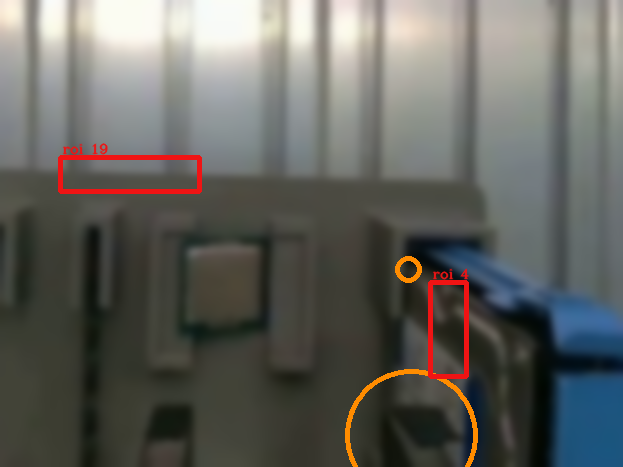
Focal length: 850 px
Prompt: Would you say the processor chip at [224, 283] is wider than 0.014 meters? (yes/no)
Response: yes

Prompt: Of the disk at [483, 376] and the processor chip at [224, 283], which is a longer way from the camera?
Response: the processor chip

